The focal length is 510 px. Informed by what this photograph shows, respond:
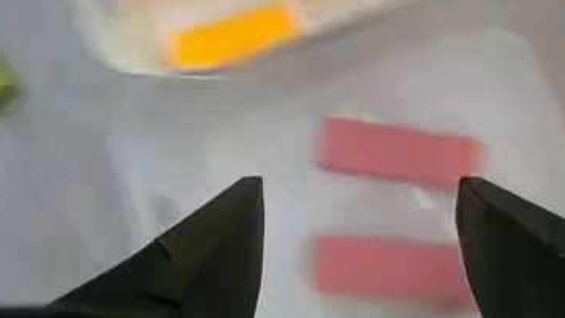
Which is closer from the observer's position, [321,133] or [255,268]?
[255,268]

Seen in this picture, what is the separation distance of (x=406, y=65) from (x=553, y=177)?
0.091 m

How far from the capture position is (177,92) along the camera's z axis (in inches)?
11.28

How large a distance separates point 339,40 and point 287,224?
101mm

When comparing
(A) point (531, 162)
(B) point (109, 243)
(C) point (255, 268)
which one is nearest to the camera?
(C) point (255, 268)

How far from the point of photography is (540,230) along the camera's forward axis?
77mm

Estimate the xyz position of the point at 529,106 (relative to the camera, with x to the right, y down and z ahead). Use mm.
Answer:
(125, -26, 250)

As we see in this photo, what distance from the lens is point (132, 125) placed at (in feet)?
0.947

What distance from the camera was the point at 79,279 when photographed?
0.928ft

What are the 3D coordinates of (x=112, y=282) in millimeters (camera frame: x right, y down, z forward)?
(-21, 15, 67)

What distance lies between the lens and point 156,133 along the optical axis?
286mm

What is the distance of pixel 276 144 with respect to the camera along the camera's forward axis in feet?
0.893

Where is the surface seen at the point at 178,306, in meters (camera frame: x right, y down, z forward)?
(-0.012, 0.017, 0.062)

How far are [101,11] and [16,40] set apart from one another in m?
0.054

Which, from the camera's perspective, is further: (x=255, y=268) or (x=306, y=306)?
(x=306, y=306)

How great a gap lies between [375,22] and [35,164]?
0.205 m

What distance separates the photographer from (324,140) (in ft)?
0.872

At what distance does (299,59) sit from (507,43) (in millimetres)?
108

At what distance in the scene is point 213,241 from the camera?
0.077 meters

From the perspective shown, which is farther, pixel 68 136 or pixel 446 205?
pixel 68 136

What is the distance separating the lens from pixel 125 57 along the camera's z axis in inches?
11.58

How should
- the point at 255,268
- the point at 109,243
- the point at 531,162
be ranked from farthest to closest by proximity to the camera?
the point at 109,243 → the point at 531,162 → the point at 255,268

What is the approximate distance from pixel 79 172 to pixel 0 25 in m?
0.106
